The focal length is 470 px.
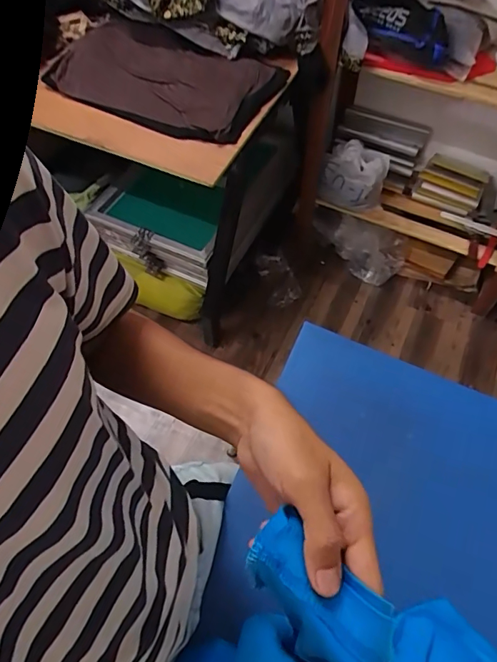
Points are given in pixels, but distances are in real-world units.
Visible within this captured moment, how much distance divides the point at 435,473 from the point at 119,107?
109.5 cm

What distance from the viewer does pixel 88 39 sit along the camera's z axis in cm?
132.2

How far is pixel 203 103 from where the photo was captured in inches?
46.27

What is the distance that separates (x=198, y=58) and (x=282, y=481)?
4.320 ft

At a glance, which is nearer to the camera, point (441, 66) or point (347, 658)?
point (347, 658)

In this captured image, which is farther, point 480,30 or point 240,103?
point 480,30

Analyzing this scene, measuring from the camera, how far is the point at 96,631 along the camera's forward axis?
0.348 meters

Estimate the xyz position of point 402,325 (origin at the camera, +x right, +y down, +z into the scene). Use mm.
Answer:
(592, -21, 1803)

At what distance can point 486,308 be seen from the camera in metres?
1.756

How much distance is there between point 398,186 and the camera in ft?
5.727

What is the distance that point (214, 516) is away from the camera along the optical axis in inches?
25.32

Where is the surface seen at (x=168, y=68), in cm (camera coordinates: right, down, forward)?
(-21.7, -71.6, 127.4)

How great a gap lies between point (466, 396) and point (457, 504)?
7.37 inches

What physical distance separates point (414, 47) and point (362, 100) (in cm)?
52.7

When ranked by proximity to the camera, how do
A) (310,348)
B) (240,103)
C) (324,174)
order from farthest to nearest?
1. (324,174)
2. (240,103)
3. (310,348)

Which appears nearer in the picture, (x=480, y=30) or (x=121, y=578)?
(x=121, y=578)

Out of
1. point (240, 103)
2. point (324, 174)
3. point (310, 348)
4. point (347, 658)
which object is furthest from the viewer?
point (324, 174)

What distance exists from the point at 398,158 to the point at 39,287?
176.8cm

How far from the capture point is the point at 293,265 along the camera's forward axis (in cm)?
201.6

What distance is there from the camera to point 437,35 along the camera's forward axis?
1.251 meters

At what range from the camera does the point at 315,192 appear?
1741 millimetres

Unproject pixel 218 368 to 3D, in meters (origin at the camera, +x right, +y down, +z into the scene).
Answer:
(-0.023, 0.029, 0.363)

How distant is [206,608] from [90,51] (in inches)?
54.55
